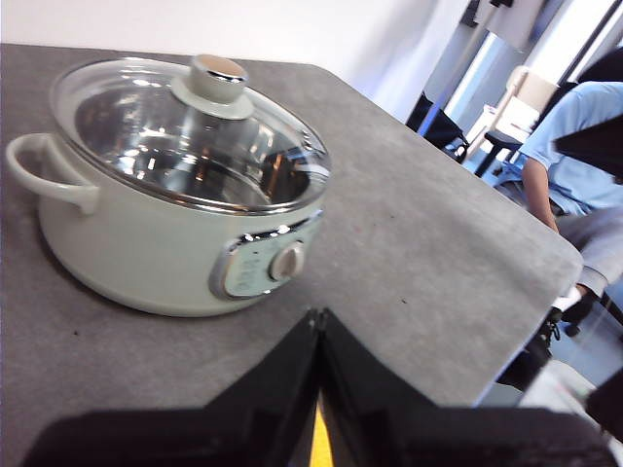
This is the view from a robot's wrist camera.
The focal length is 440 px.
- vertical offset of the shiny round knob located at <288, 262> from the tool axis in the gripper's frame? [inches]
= 3.2 down
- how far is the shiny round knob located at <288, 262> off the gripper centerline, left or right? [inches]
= 1.0 left
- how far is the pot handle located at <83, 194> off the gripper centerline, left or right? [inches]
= 6.2 left
